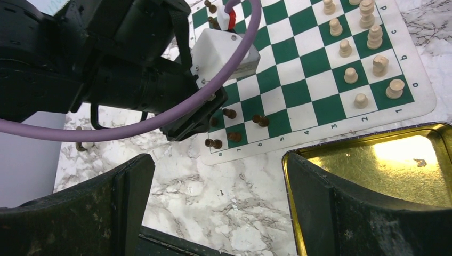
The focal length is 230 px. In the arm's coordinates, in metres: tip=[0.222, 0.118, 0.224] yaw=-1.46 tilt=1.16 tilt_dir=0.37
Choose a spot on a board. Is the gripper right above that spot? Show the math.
Board: pixel (297, 92)
Going straight down, the gripper lands at: (301, 170)
Offset right in the image ≈ 0.003 m
Offset up in the image ≈ 0.115 m
Image right, in the arm's axes = (cos(yaw), sin(yaw)) = (cos(-1.46), sin(-1.46)) = (0.111, -0.994)
Image up, in the arm's axes = (-sin(yaw), cos(yaw)) = (0.994, 0.111)
Move = offset right * image right + offset up * image up = 0.003 * (0.111, -0.994) + 0.115 * (0.994, 0.111) = (0.115, 0.010) m
New position = tip + move = (0.222, 0.118) + (0.115, 0.010) = (0.337, 0.128) m
Distance to move = sqrt(0.115^2 + 0.010^2) = 0.115 m
Lined up (within 0.02 m)? 0.115 >= 0.02, so no
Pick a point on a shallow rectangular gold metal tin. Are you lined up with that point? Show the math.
Shallow rectangular gold metal tin: pixel (394, 161)
Going straight down, the gripper lands at: (301, 170)
Offset right in the image ≈ 0.110 m
Offset up in the image ≈ 0.007 m
Image right, in the arm's axes = (cos(yaw), sin(yaw)) = (cos(-1.46), sin(-1.46)) = (0.111, -0.994)
Image up, in the arm's axes = (-sin(yaw), cos(yaw)) = (0.994, 0.111)
Move = offset right * image right + offset up * image up = 0.110 * (0.111, -0.994) + 0.007 * (0.994, 0.111) = (0.019, -0.109) m
New position = tip + move = (0.222, 0.118) + (0.019, -0.109) = (0.241, 0.009) m
Distance to move = sqrt(0.019^2 + (-0.109)^2) = 0.111 m
Lined up (within 0.02 m)? 0.111 >= 0.02, so no
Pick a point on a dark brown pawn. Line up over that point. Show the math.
Dark brown pawn: pixel (261, 120)
Going straight down, the gripper lands at: (301, 170)
Offset right in the image ≈ -0.048 m
Offset up in the image ≈ 0.075 m
Image right, in the arm's axes = (cos(yaw), sin(yaw)) = (cos(-1.46), sin(-1.46)) = (0.111, -0.994)
Image up, in the arm's axes = (-sin(yaw), cos(yaw)) = (0.994, 0.111)
Move = offset right * image right + offset up * image up = -0.048 * (0.111, -0.994) + 0.075 * (0.994, 0.111) = (0.069, 0.056) m
New position = tip + move = (0.222, 0.118) + (0.069, 0.056) = (0.291, 0.174) m
Distance to move = sqrt(0.069^2 + 0.056^2) = 0.089 m
Lined up before moving (within 0.02 m)? 0.089 >= 0.02, so no
